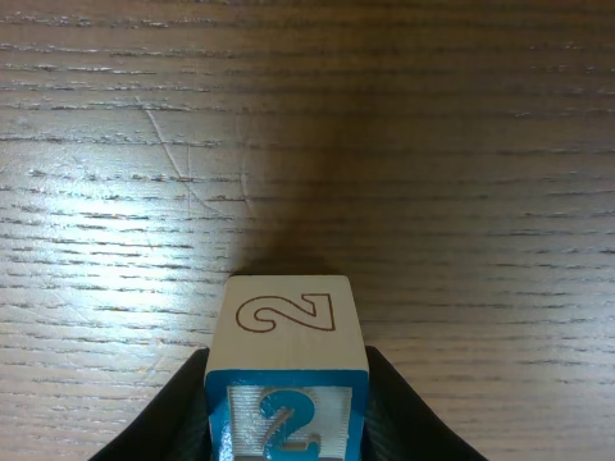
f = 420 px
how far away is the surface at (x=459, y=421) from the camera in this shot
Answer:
12.5 cm
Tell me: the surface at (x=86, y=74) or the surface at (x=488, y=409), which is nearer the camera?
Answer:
the surface at (x=86, y=74)
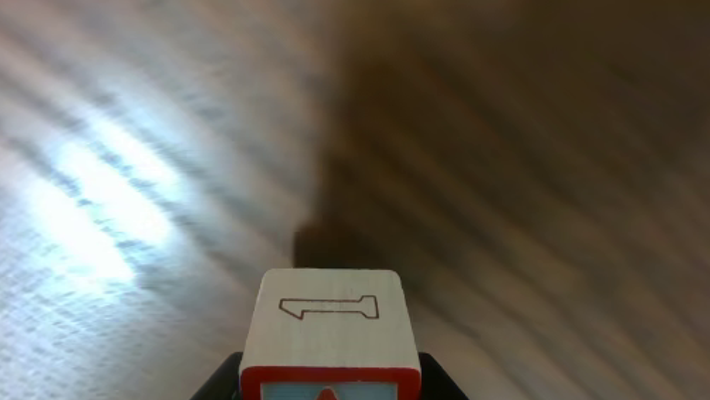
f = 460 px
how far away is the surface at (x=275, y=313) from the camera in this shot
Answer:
8.3 cm
